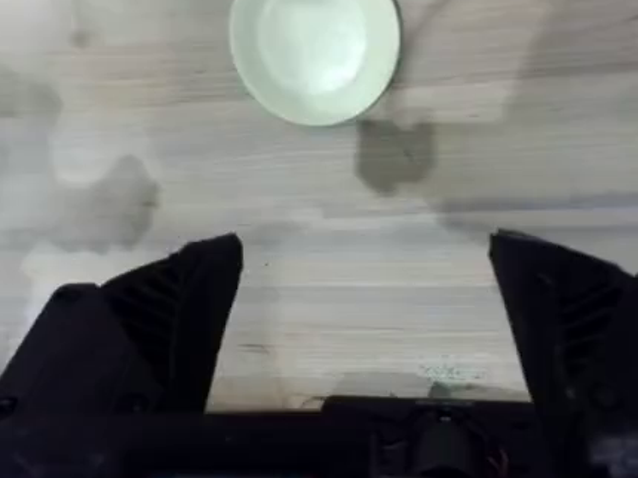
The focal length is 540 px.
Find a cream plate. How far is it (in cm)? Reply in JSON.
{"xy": [315, 17], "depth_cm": 35.5}
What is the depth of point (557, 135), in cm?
35.6
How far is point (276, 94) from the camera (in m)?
0.374
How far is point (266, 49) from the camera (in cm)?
36.7
